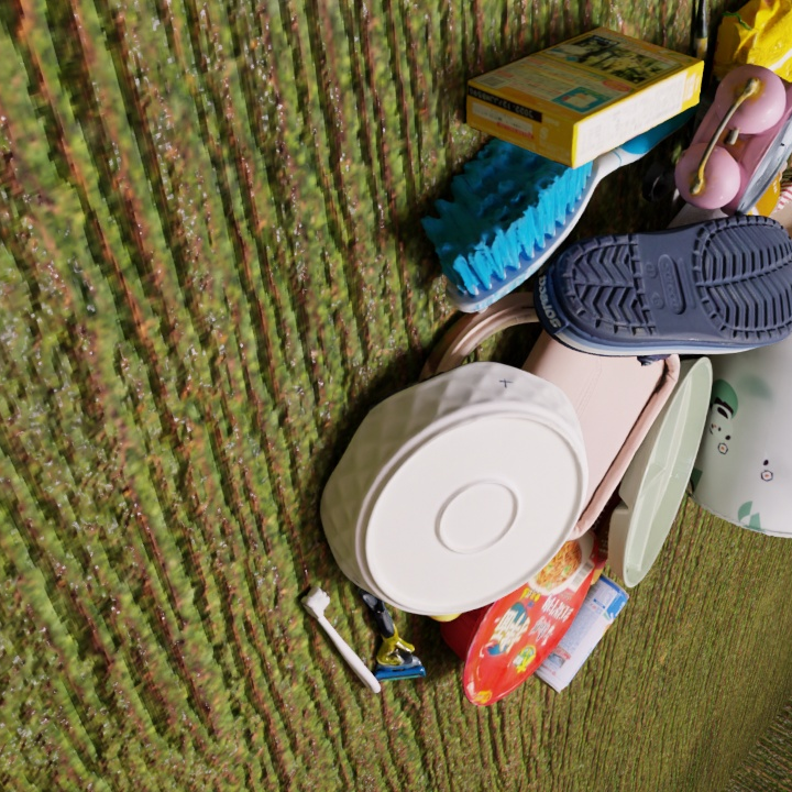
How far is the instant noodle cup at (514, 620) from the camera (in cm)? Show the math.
Edge pixels: (457, 655), (605, 557)
Real span ≈ 16.5 cm
Span in the image = sqrt((605 - 457)^2 + (655 - 557)^2) = 178 px
Focal length ≈ 1010 px
Depth = focal length * real span / span in the image = 1010 * 16.5 / 178 = 93.6 cm
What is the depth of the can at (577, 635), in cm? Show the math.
Edge pixels: (616, 583), (547, 684)
Real span ≈ 13.7 cm
Span in the image = sqrt((616 - 547)^2 + (684 - 583)^2) = 122 px
Depth = focal length * real span / span in the image = 1010 * 13.7 / 122 = 113.4 cm
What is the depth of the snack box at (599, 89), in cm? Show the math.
Edge pixels: (490, 136), (687, 56)
Real span ≈ 13.5 cm
Span in the image = sqrt((687 - 490)^2 + (136 - 56)^2) = 213 px
Depth = focal length * real span / span in the image = 1010 * 13.5 / 213 = 64.0 cm
